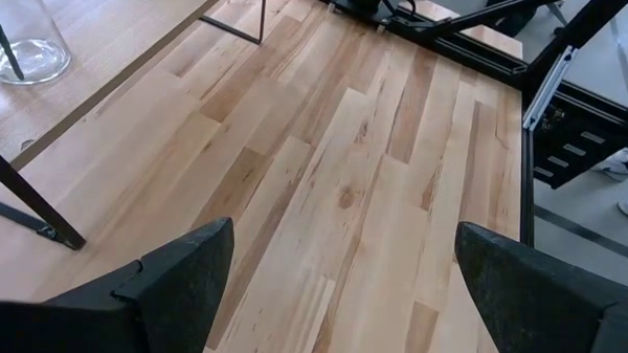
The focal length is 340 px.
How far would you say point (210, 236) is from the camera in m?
0.088

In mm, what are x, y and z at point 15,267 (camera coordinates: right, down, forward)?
(-289, 88, 329)

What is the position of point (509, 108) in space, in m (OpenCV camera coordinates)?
(0.373, -0.130, 0.637)

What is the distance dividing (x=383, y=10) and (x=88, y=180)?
599mm

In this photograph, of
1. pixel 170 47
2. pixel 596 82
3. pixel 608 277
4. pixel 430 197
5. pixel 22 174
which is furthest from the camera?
pixel 596 82

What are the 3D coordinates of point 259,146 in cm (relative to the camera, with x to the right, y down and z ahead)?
(-7.5, -4.2, 46.7)

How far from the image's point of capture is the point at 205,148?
44.8 cm

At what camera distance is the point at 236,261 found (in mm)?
378

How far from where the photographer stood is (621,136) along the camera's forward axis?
67.6 centimetres

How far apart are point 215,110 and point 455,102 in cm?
42.0

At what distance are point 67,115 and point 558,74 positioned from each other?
72.1 cm

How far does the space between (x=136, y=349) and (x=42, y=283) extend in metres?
0.360

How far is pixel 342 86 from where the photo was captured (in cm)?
56.7

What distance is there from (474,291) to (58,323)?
0.312 ft

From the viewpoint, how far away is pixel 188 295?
77 millimetres

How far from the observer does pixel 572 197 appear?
6.214 feet

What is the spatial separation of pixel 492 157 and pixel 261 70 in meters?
0.404

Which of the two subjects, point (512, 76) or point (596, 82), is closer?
point (512, 76)

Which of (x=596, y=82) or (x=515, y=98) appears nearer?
(x=515, y=98)

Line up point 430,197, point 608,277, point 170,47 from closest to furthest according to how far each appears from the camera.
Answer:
point 430,197
point 170,47
point 608,277

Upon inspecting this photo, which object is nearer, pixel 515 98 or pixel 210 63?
pixel 210 63

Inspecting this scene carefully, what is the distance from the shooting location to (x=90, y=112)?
0.439m

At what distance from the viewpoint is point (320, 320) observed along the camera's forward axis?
0.363 m
